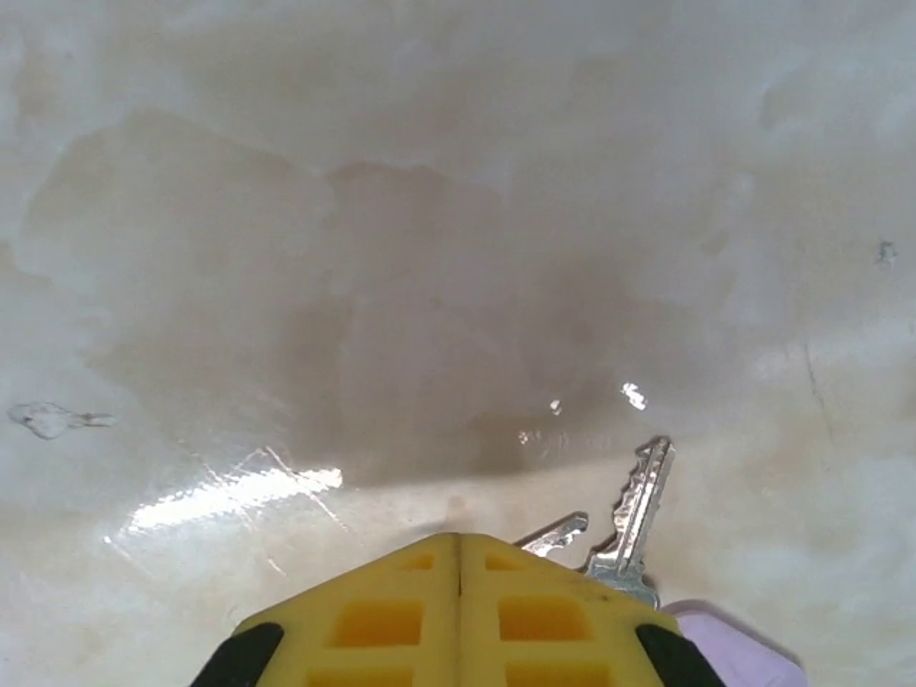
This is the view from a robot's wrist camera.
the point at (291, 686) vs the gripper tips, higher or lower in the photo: lower
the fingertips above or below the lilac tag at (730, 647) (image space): above
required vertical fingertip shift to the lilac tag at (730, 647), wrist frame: 4.4 cm down
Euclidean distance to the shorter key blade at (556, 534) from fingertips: 2.9 cm
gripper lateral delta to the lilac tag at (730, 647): 6.1 cm to the right
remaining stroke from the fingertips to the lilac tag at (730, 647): 1.6 cm
